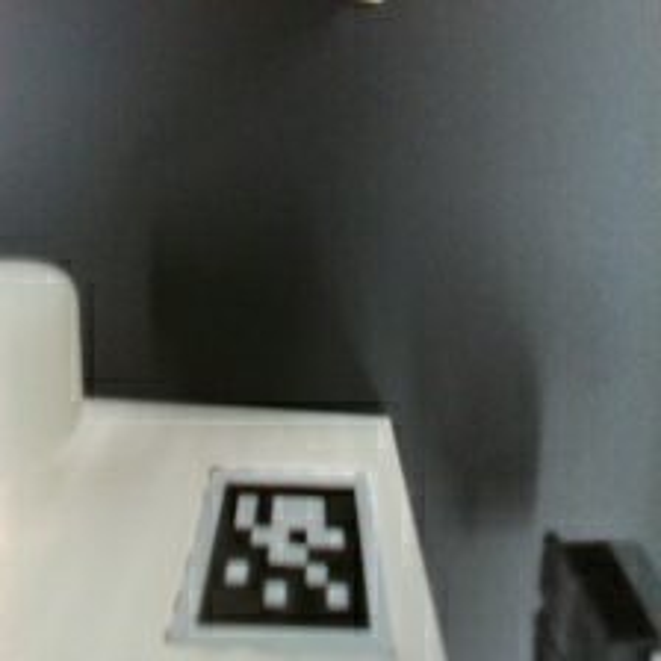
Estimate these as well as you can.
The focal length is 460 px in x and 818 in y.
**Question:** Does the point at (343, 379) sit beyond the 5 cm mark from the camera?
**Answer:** Yes.

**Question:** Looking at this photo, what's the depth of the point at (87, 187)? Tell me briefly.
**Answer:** Looks like 8.2 cm.

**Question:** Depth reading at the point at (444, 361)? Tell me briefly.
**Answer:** Maybe 8.9 cm.

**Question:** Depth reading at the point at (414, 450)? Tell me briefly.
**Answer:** 9.1 cm or so.

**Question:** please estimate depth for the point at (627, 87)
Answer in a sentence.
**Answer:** It's roughly 8.3 cm from the lens.

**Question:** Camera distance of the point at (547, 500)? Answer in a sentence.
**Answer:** It's roughly 9.4 cm from the lens.

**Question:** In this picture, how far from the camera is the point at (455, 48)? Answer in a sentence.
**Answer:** It's 8.1 cm away.

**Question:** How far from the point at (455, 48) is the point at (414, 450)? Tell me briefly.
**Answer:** 4.2 cm or so.

